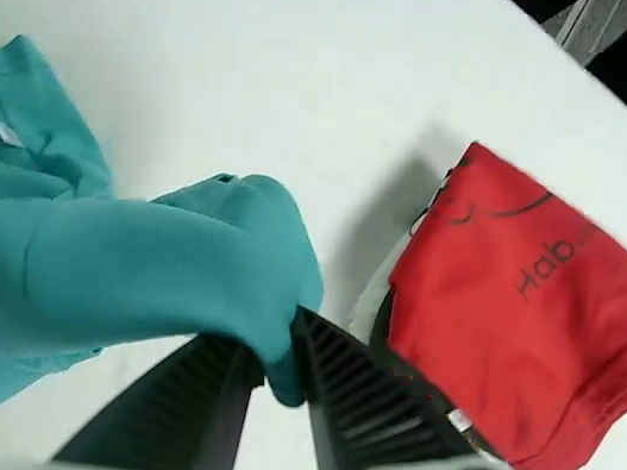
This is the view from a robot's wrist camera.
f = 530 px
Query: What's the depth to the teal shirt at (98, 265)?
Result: 11.9 centimetres
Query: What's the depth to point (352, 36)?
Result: 36.2 centimetres
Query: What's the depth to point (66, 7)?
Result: 31.4 centimetres
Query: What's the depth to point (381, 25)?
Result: 37.0 centimetres
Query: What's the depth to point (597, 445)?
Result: 31.6 centimetres
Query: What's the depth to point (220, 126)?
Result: 33.0 centimetres
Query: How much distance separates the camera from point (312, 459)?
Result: 32.0 centimetres
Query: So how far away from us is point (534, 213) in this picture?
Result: 32.1 centimetres
